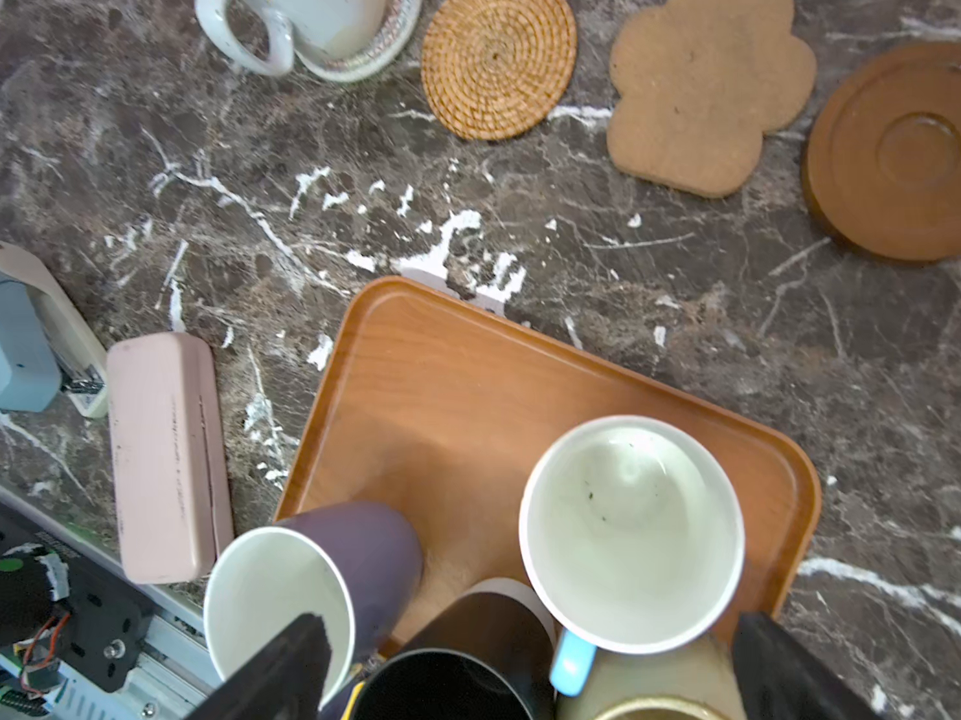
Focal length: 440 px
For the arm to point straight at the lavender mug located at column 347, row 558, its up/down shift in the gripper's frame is 0.082 metres down.
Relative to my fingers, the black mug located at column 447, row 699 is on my left.
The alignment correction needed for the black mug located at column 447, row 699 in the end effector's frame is 0.041 metres left and 0.156 metres down.
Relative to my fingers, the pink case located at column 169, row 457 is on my left.
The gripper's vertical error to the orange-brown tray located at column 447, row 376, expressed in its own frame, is 0.036 metres down.
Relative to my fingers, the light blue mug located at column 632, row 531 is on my right.
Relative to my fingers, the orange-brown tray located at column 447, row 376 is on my left.
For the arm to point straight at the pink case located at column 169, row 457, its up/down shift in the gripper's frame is 0.087 metres down.
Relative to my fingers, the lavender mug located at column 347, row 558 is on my left.
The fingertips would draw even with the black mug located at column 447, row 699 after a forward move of 0.077 metres.
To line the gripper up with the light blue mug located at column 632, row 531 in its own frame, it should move 0.063 metres right and 0.094 metres down.
